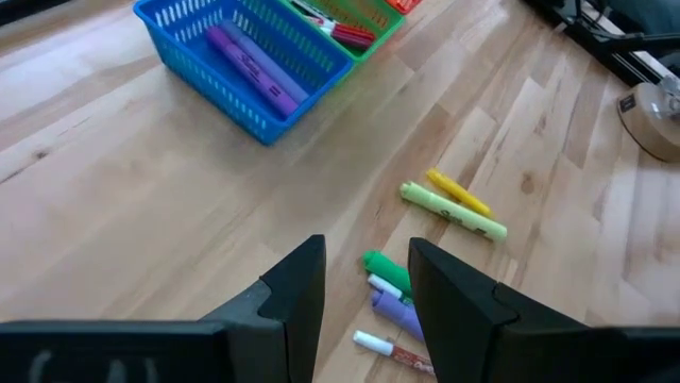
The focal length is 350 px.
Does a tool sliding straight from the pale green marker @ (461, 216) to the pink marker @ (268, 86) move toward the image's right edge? no
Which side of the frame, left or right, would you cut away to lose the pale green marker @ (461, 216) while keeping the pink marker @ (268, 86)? right
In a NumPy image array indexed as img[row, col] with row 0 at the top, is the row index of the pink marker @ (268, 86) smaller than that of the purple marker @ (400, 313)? yes
